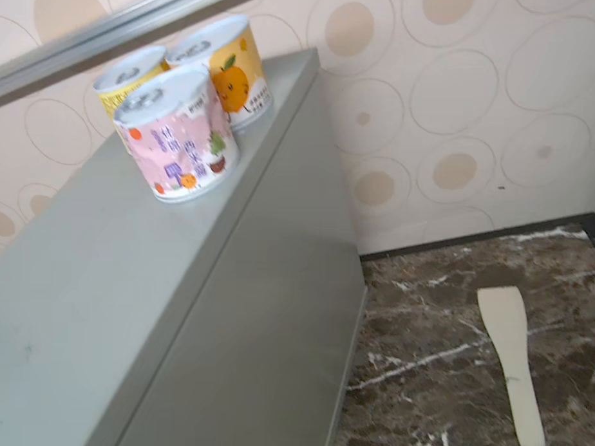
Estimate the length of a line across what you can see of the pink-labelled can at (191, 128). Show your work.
True size ≈ 6.9 cm
Opposite edges: (133, 157), (224, 112)
Apparent size = √((224 - 133)² + (157 - 112)²) = 102 px
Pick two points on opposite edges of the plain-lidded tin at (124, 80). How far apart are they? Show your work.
True size ≈ 7.3 cm
Opposite edges: (100, 100), (165, 47)
Apparent size = √((165 - 100)² + (100 - 47)²) = 84 px
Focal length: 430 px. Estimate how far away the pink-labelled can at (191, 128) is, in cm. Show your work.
Distance from the camera = focal length × true size / apparent size = 430 × 6.9 / 102 = 29.1 cm
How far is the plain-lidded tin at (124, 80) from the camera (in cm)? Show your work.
Distance from the camera = focal length × true size / apparent size = 430 × 7.3 / 84 = 37.4 cm
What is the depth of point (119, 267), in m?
0.288
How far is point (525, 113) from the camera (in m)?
0.567
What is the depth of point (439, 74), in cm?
54.9
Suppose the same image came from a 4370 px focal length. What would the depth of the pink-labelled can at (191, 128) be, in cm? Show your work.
Distance from the camera = focal length × true size / apparent size = 4370 × 6.9 / 102 = 295.6 cm
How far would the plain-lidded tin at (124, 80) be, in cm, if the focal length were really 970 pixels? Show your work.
Distance from the camera = focal length × true size / apparent size = 970 × 7.3 / 84 = 84.3 cm
